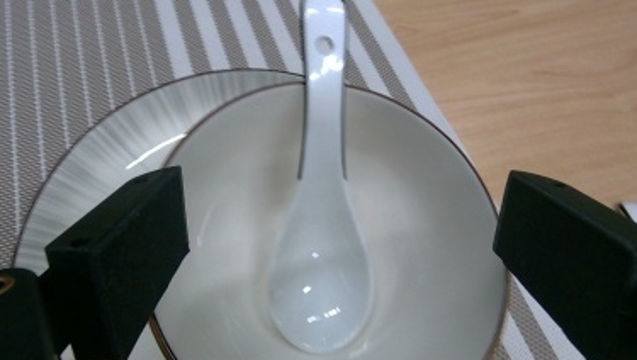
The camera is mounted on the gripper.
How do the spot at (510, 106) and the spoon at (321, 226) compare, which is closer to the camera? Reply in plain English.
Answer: Looks like the spoon at (321, 226).
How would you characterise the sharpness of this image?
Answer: The image is slightly soft and lacks fine detail.
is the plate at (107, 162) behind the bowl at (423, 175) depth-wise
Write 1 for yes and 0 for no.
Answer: 1
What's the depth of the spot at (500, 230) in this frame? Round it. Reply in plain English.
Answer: Approximately 10 centimetres.
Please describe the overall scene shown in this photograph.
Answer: A white spoon rests in a pale, dark-rimmed bowl, which sits on a plate with a ribbed pattern. The dishes are on a striped grey and white mat, with a light wood-toned surface visible at the upper right. Dark gripper fingers extend into view from the left and right edges.
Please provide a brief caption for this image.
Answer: White spoon in a pale bowl
